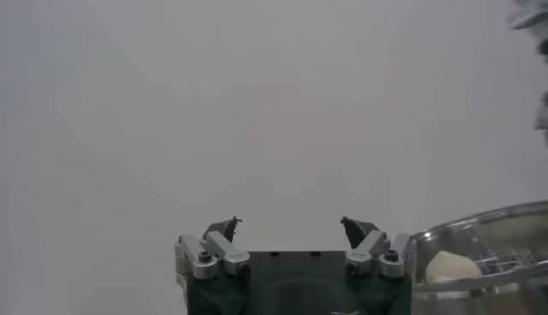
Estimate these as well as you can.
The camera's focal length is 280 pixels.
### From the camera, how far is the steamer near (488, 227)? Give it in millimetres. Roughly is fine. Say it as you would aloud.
Four hundred seventy-three millimetres

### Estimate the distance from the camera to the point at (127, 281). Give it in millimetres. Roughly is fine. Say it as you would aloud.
Five hundred forty-eight millimetres

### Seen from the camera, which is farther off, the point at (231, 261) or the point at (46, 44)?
The point at (46, 44)

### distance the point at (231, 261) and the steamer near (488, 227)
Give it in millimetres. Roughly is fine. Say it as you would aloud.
Five hundred eight millimetres

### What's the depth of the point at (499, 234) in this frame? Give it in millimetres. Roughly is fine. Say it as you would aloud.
Four hundred sixty-three millimetres

